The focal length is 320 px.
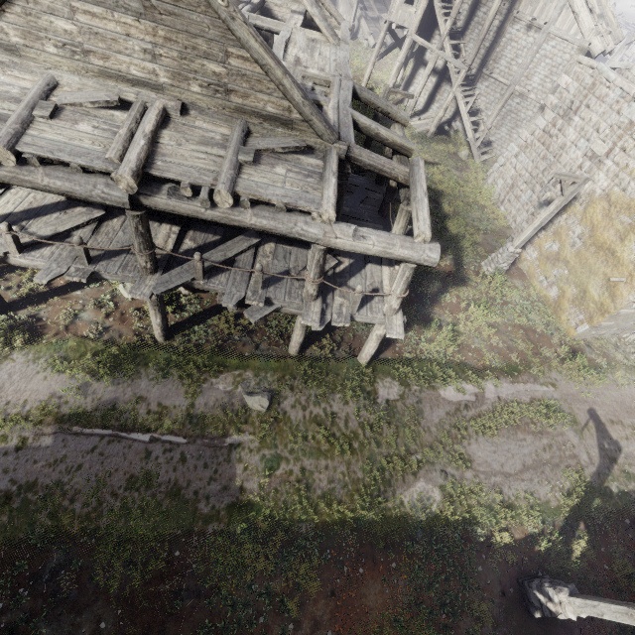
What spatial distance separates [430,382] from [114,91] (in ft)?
39.1

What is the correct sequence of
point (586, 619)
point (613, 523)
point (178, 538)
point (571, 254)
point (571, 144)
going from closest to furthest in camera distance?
1. point (178, 538)
2. point (586, 619)
3. point (613, 523)
4. point (571, 254)
5. point (571, 144)

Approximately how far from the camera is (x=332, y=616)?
289 inches

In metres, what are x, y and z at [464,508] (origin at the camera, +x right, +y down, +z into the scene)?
(4.21, 5.46, 9.07)

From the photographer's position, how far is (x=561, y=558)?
869cm

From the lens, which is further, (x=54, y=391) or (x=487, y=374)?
(x=487, y=374)

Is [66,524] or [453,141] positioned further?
[453,141]

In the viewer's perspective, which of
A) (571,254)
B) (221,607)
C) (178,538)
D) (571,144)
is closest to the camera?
(221,607)

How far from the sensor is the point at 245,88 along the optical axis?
7.13 meters

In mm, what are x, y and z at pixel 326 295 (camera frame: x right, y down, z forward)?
(277, -655, 9320)

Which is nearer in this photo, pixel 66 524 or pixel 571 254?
pixel 66 524

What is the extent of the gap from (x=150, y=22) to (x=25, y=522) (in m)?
10.9

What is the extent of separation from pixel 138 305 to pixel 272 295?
17.3ft

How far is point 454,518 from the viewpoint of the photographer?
8953 mm

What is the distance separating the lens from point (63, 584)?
672 centimetres

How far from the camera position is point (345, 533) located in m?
8.29

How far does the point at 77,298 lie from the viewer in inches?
412

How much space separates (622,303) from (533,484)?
7642 millimetres

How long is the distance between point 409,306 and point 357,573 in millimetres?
9372

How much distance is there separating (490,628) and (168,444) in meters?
9.29

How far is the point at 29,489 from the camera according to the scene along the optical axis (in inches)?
288

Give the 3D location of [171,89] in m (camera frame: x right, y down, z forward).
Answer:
(-3.34, -5.19, 7.24)

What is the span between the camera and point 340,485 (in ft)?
28.8
